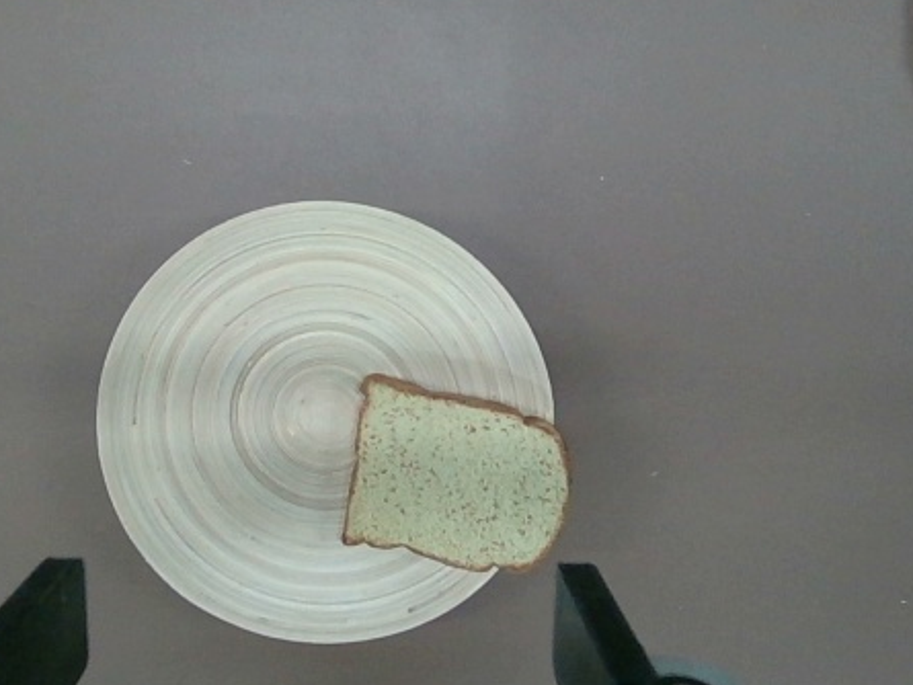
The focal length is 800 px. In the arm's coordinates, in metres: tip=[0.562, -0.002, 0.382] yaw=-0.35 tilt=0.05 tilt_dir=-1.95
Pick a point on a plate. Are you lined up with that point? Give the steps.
Plate: pixel (241, 351)
Spot straight below the gripper: (359, 295)
Error right in the picture ≈ -0.081 m
Error up in the picture ≈ -0.038 m
Picture right, in the arm's axes = (cos(yaw), sin(yaw)) = (cos(-0.35), sin(-0.35)) = (0.939, -0.343)
Picture up, in the arm's axes = (-sin(yaw), cos(yaw)) = (0.343, 0.939)
Move = error right × picture right + error up × picture up = -0.081 × (0.939, -0.343) + (-0.038) × (0.343, 0.939) = (-0.089, -0.008) m
New position = tip + move = (0.562, -0.002) + (-0.089, -0.008) = (0.473, -0.010) m
Distance to move = √((-0.089)² + (-0.008)²) = 0.089 m
Lined up (within 0.02 m)? 0.089 ≥ 0.02, so no
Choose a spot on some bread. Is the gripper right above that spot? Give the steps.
Bread: pixel (460, 478)
Spot straight below the gripper: (359, 295)
Error right in the picture ≈ 0.064 m
Error up in the picture ≈ -0.118 m
Picture right, in the arm's axes = (cos(yaw), sin(yaw)) = (cos(-0.35), sin(-0.35)) = (0.939, -0.343)
Picture up, in the arm's axes = (-sin(yaw), cos(yaw)) = (0.343, 0.939)
Move = error right × picture right + error up × picture up = 0.064 × (0.939, -0.343) + (-0.118) × (0.343, 0.939) = (0.020, -0.133) m
New position = tip + move = (0.562, -0.002) + (0.020, -0.133) = (0.582, -0.135) m
Distance to move = √(0.020² + (-0.133)²) = 0.134 m
Lined up (within 0.02 m)? 0.134 ≥ 0.02, so no
